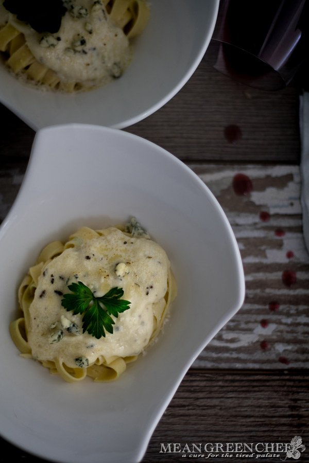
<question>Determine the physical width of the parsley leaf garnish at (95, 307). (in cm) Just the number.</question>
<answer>4.7</answer>
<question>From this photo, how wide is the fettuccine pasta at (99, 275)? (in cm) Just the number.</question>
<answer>12.3</answer>
